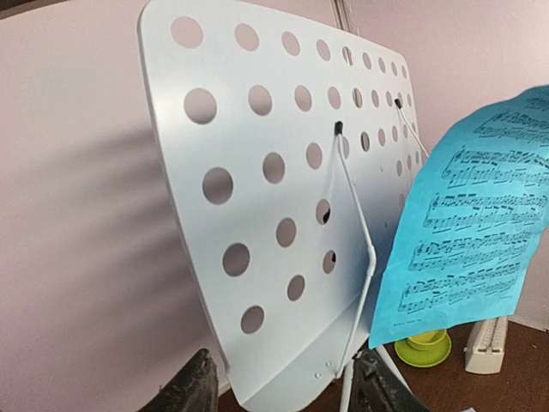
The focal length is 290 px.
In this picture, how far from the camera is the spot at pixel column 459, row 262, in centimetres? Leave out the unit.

20.9

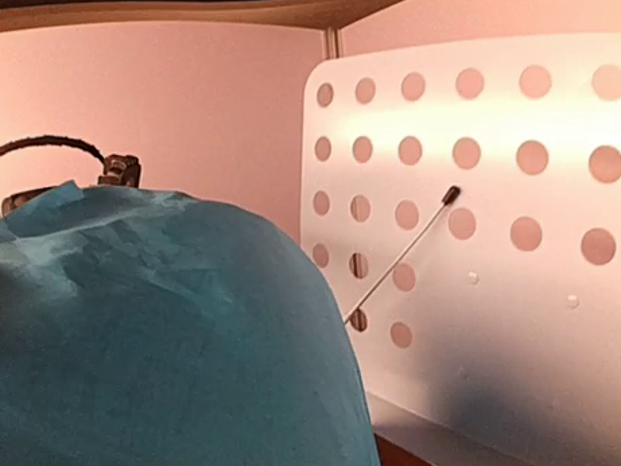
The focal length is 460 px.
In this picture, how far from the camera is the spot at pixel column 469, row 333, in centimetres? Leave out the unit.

26.0

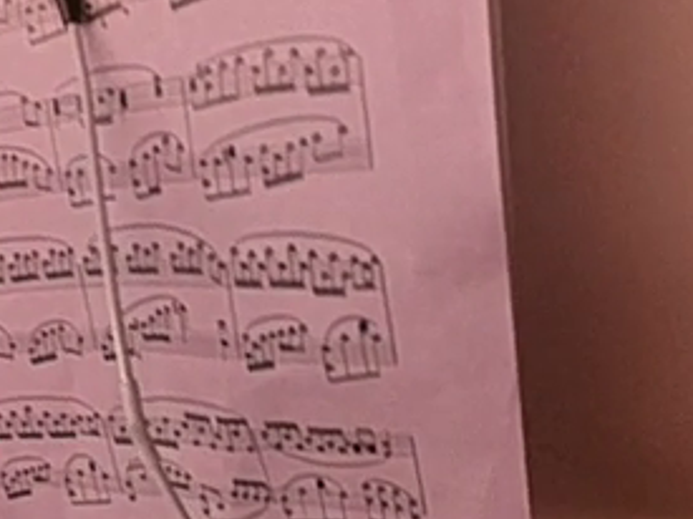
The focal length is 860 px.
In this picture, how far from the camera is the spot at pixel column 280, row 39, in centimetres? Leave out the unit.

18.7

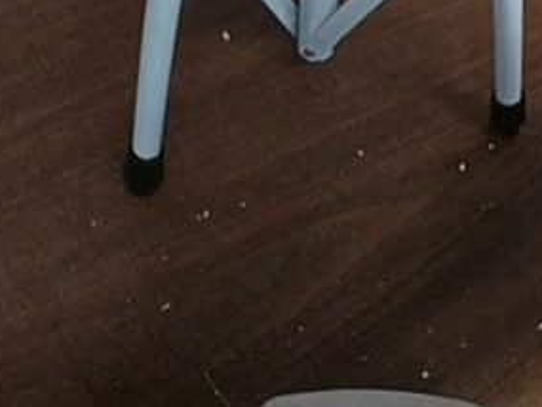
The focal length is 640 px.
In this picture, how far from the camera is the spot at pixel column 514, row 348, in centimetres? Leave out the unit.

27.0

